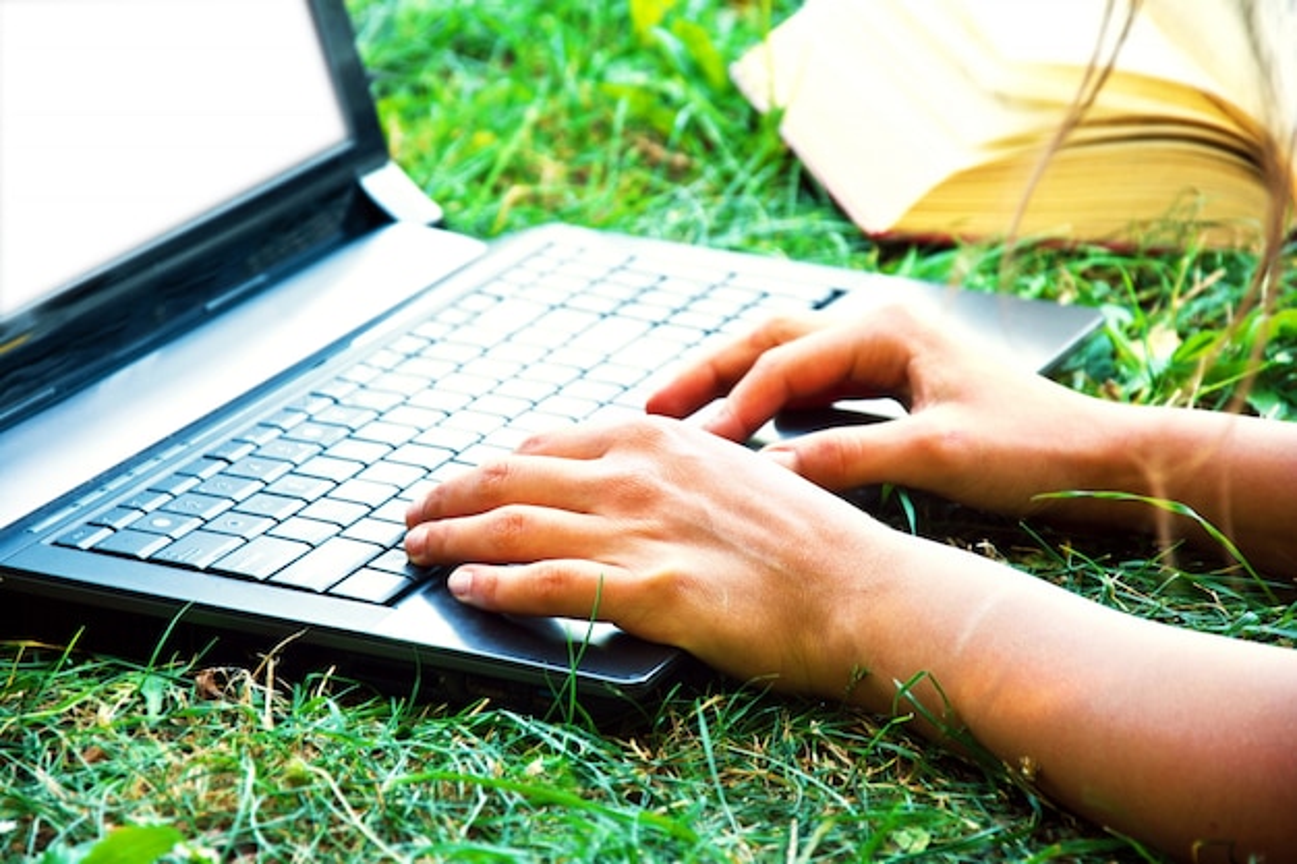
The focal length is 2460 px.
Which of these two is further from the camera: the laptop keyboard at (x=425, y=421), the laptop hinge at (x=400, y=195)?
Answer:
It's the laptop hinge.
